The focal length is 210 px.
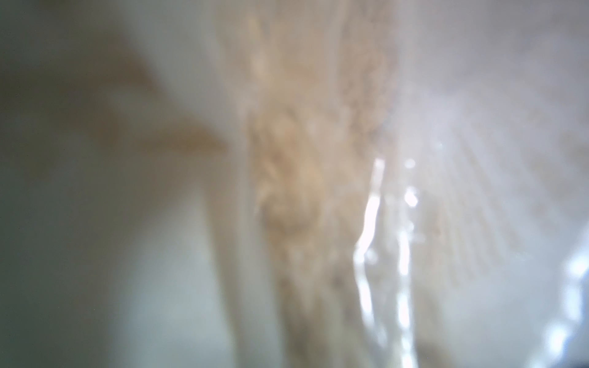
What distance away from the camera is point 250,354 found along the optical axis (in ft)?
0.355

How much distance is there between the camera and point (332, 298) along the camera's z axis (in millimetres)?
104

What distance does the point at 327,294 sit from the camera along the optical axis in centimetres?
10.6
